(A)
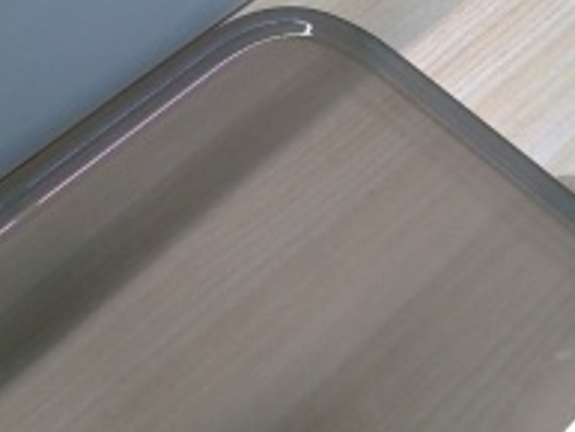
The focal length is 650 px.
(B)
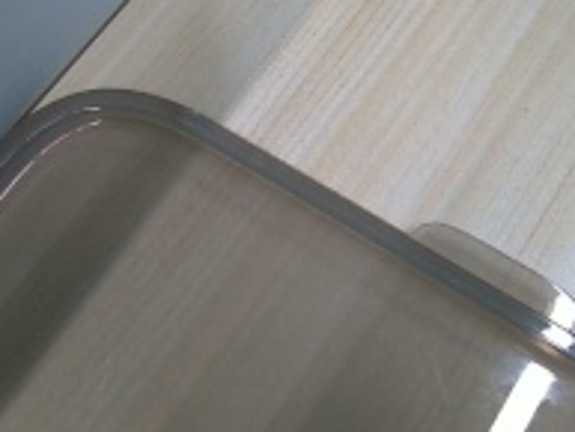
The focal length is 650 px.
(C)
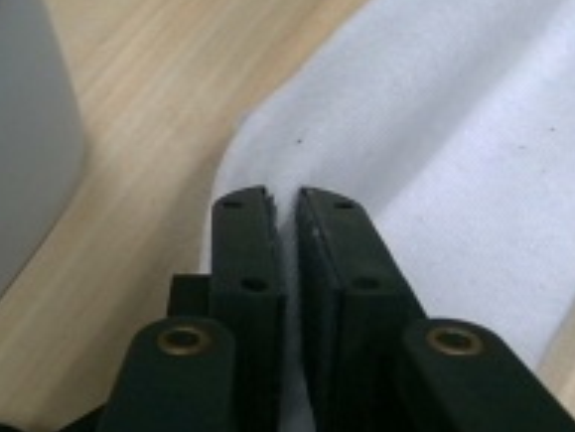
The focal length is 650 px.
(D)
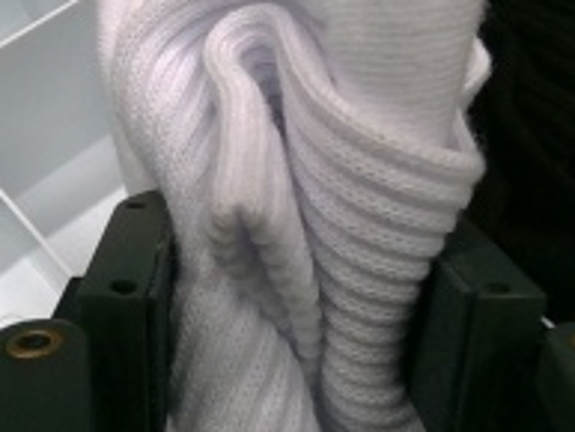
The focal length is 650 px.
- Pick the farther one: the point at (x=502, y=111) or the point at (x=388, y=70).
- the point at (x=502, y=111)
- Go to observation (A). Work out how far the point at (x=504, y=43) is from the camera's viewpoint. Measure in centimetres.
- 20.6 centimetres
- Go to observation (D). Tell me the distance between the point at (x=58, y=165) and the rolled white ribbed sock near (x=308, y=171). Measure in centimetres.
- 14.5 centimetres
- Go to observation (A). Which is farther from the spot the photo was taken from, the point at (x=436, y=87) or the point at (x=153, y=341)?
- the point at (x=436, y=87)
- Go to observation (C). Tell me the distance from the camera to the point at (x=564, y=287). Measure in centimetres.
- 14.1 centimetres
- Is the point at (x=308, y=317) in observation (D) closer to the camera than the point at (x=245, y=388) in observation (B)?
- yes
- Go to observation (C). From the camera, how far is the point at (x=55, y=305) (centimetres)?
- 15.1 centimetres
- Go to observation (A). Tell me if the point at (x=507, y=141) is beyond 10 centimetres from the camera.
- yes
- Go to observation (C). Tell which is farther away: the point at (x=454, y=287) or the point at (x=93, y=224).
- the point at (x=93, y=224)
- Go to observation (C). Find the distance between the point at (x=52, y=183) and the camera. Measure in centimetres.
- 14.2 centimetres
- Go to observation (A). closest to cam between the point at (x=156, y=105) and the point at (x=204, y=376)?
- the point at (x=204, y=376)
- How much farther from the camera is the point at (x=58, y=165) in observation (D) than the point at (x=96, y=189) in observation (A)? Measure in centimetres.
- 4.0 centimetres
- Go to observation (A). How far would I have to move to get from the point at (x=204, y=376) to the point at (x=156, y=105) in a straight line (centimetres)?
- 7.7 centimetres
